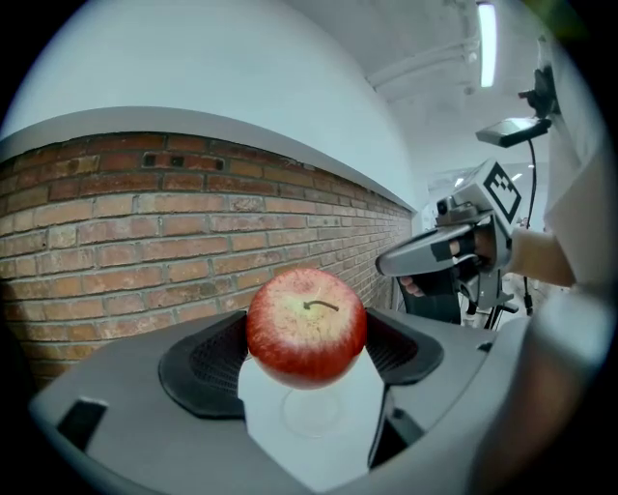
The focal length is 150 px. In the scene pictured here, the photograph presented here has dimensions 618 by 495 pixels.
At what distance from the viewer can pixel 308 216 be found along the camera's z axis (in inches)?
23.11

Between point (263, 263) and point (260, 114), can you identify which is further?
point (263, 263)

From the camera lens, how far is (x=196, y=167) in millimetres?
306

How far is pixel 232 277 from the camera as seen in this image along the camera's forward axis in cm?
38.5

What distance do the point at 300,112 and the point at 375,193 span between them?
92.0 centimetres

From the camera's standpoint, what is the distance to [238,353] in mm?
64

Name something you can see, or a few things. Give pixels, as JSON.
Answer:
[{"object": "plate", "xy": [311, 415]}]

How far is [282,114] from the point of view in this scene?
32.5 cm

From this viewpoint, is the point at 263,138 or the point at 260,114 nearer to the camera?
the point at 260,114

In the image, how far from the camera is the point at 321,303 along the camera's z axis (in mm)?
70

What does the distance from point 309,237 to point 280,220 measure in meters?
0.147

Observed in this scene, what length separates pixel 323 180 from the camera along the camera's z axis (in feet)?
2.133

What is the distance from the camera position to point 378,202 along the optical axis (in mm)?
1126

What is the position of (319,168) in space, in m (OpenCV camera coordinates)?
(0.055, -0.354, 0.625)

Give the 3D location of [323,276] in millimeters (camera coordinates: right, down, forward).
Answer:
(10, 19, 87)

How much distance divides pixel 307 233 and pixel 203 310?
442 mm

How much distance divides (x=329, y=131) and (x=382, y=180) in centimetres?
56.6

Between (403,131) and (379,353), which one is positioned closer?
(379,353)
